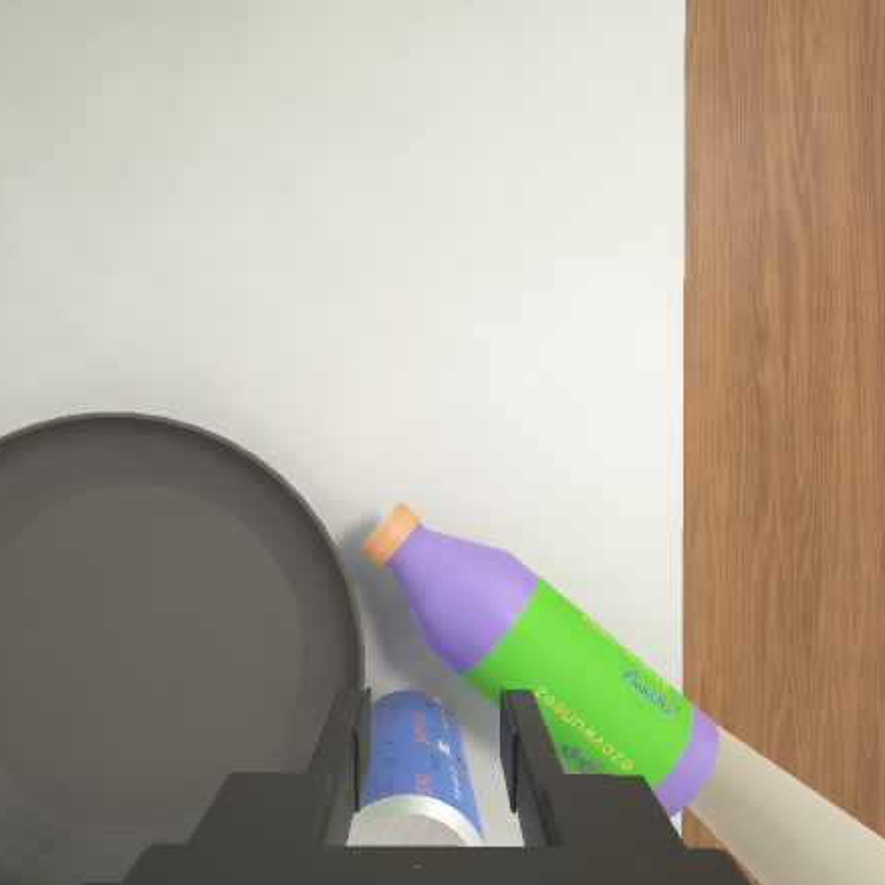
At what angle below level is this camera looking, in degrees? 83
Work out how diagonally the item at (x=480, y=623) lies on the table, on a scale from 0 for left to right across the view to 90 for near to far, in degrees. 40
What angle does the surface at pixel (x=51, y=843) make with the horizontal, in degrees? 31
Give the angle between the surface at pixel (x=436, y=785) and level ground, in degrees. 90
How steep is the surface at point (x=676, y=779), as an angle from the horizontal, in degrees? 2
